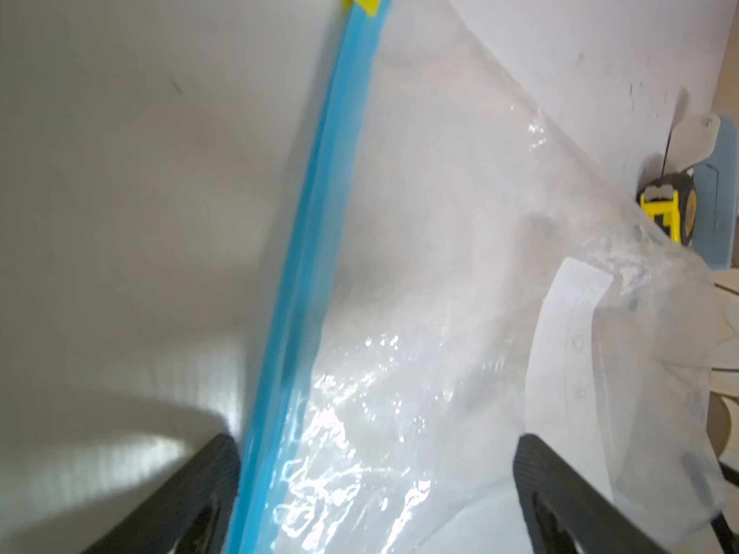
I need the depth offset of the spot at pixel [497, 155] relative to the spot at pixel [154, 202], please. Reply in plain English.
Answer:
Roughly 6.8 cm farther from the camera.
Give the 3D distance separating the spot at pixel [639, 63] and the zipper @ [314, 240]. Reply in plain English.
Answer:
Close to 29.6 cm.
Distance of the zipper @ [314, 240] from camera < 4 cm? Write 1 for yes and 0 for no.
Answer:
0
Say the depth of the spot at pixel [305, 505]. Reply in plain English.
Answer:
I'd estimate 11.8 cm.
Camera-to-spot at pixel [639, 63] range? Reply in plain English.
Answer:
Close to 23.1 cm.
What's the length of the vector from the spot at pixel [158, 411] to the spot at pixel [497, 155]? Reply in plain English.
Answer:
About 15.7 cm, straight-line.
Between the spot at pixel [86, 102] and the spot at pixel [313, 375], how far is it? Reply in plain English.
Answer:
They're about 9.0 cm apart.
Depth-wise, how much farther is the spot at pixel [313, 375] than the spot at pixel [158, 411]? Reply in plain English.
Answer:
By about 2.7 cm.
